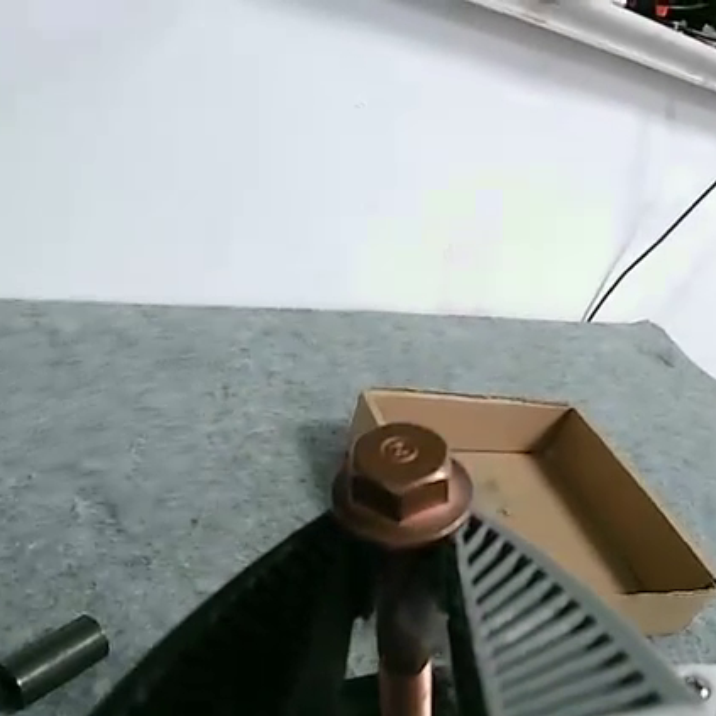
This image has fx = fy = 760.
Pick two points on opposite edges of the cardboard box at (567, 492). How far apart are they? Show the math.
Real span ≈ 18.9 cm
Endpoints: (418, 391), (715, 592)
Span in pixels = √((715 - 418)² + (592 - 391)²) = 359 px
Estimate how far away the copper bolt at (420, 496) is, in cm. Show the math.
Real span ≈ 2.0 cm
Endpoints: (345, 458), (466, 519)
Span in pixels = √((466 - 345)² + (519 - 458)²) = 136 px
Distance = focal length × real span / span in pixels = 760 × 2.0 / 136 = 11.2 cm
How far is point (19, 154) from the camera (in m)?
0.417
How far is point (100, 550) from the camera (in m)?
0.322
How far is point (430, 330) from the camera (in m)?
0.618
